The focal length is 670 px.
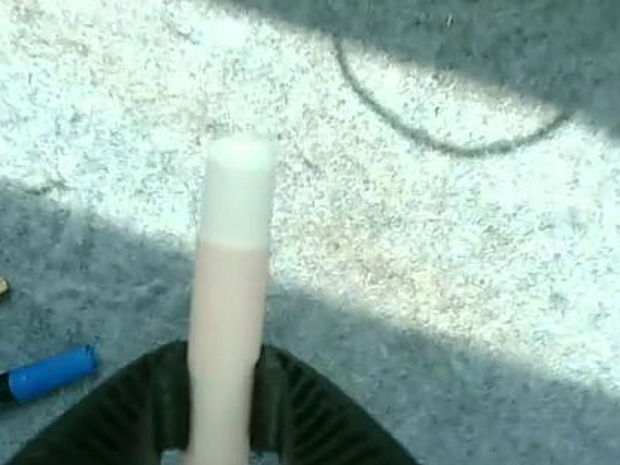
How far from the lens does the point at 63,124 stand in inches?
7.75

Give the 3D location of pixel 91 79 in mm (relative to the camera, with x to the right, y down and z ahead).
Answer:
(-65, -45, 196)

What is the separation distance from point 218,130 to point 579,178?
112 mm

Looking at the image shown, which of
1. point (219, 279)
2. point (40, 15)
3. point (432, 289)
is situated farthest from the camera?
point (432, 289)

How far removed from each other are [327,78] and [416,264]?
64mm

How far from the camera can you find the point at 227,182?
11.4cm

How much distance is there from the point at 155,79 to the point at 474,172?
101 millimetres

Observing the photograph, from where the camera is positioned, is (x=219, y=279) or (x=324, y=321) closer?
(x=219, y=279)

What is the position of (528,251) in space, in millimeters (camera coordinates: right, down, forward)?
(68, 6, 216)

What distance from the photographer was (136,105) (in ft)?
0.65

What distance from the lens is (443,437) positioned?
0.725 feet

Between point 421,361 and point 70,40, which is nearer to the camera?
point 70,40

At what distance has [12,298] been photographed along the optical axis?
0.661ft

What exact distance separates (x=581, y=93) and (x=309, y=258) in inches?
3.80

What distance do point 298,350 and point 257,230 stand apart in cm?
10.3

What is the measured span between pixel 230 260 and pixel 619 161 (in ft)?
0.49

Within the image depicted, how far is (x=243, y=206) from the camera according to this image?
11.5cm

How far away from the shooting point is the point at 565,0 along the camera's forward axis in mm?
208

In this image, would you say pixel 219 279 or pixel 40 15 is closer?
pixel 219 279

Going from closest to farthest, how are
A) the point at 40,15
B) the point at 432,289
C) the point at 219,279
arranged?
1. the point at 219,279
2. the point at 40,15
3. the point at 432,289

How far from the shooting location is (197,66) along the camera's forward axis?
0.20 metres

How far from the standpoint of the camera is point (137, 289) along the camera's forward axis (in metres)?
0.20

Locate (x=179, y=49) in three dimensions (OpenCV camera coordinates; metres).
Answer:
(-0.039, -0.054, 0.198)
